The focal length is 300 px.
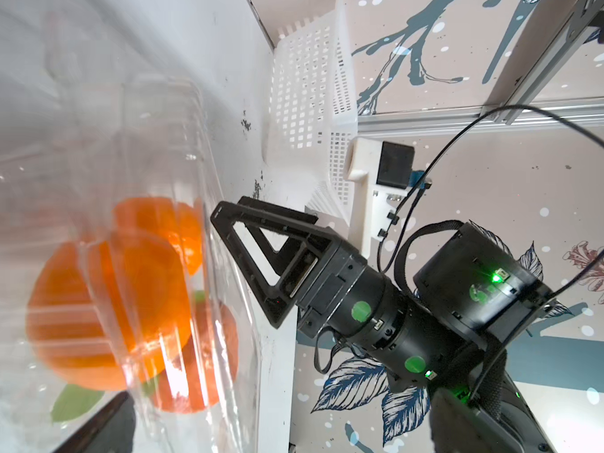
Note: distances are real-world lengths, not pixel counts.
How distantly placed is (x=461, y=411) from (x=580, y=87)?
30.20 inches

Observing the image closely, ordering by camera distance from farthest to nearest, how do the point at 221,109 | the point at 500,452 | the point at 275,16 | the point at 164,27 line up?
the point at 275,16, the point at 221,109, the point at 164,27, the point at 500,452

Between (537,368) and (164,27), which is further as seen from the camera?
(537,368)

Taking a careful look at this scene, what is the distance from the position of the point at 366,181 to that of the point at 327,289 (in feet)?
0.28

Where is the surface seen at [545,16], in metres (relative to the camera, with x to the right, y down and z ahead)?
(0.349, -0.283, 0.465)

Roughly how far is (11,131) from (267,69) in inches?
14.71

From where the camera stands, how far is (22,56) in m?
0.14

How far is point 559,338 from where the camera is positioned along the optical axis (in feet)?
1.93

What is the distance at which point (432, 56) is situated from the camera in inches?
21.67

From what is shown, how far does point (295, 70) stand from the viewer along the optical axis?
0.44 metres

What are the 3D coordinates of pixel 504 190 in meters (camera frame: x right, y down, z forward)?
(0.421, -0.070, 0.664)

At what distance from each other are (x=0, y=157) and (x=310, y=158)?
315 millimetres

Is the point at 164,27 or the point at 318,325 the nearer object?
the point at 318,325

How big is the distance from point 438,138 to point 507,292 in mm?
587

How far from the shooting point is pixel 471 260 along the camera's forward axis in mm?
220

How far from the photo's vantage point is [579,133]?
2.140 ft

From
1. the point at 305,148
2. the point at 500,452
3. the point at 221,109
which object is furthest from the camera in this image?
the point at 305,148

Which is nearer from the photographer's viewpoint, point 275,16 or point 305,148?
point 305,148

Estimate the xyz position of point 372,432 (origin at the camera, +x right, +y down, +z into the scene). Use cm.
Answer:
(15.2, 42.0, 66.4)

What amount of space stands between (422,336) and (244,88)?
32.9 cm

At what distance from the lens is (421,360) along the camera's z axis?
23.6cm

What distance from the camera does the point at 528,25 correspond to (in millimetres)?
480

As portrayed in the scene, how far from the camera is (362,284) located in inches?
8.93
